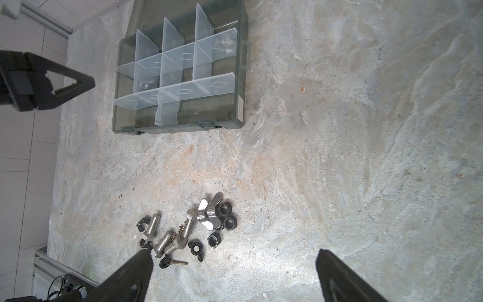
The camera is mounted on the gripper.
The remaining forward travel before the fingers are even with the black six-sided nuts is 160 millimetres.
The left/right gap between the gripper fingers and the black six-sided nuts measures 11 millimetres left.
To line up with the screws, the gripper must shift left.
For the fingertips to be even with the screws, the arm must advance 175 millimetres.
